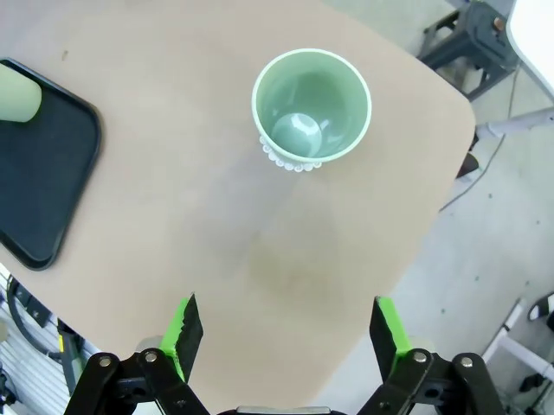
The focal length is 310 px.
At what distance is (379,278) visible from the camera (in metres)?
0.395

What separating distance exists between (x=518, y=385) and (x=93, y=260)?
2.524m

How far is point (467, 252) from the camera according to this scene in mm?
1378

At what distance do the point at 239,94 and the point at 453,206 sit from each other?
1328mm

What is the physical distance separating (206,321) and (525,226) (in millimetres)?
1779

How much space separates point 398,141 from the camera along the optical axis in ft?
1.241

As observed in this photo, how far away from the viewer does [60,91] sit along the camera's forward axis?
0.345 m

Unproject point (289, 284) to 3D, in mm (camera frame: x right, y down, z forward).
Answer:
(13, 82, 391)

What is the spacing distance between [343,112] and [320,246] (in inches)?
6.78

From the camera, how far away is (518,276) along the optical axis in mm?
1407

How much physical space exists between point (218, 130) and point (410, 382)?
1.145 feet

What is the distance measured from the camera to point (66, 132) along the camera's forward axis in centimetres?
35.9

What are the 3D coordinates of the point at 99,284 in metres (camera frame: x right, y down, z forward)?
(-0.251, 0.093, 0.384)

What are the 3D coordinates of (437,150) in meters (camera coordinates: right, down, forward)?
(0.215, -0.092, 0.381)

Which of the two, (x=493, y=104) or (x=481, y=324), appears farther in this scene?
(x=481, y=324)

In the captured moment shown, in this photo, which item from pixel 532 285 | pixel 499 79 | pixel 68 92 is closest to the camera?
pixel 68 92

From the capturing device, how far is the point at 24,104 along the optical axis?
320 mm

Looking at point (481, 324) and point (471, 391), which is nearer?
point (471, 391)

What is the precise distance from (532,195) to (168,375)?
1960mm

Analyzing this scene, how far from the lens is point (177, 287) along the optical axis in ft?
1.271

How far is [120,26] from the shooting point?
35.0cm

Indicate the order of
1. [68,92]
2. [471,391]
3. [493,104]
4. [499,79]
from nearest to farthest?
[471,391]
[68,92]
[499,79]
[493,104]

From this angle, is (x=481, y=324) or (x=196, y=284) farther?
(x=481, y=324)
